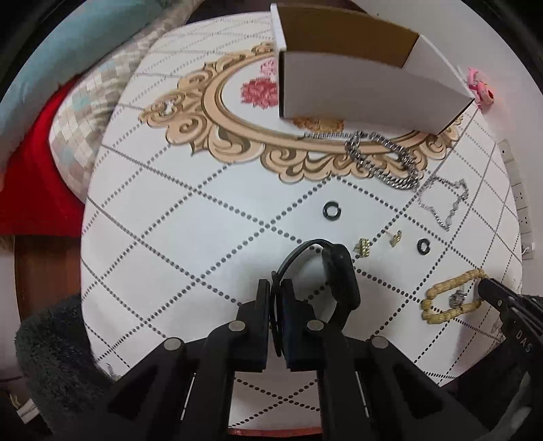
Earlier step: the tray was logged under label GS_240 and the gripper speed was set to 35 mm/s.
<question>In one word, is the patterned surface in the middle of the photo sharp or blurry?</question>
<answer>Sharp</answer>
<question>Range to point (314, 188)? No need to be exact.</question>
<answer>Approx. 6 inches</answer>
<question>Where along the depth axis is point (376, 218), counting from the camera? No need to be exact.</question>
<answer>Approx. 6 inches</answer>
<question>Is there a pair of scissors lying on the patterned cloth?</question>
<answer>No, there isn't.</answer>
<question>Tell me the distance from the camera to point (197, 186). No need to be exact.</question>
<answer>Approx. 6 inches</answer>
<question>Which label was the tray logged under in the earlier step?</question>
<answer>The tray was logged under label GS_240.</answer>
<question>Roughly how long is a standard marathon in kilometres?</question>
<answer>A standard marathon is about 42.2 kilometres long.</answer>
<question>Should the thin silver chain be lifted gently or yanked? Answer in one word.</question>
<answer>Gently</answer>
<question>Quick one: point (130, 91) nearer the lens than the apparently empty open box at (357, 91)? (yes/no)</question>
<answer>No</answer>
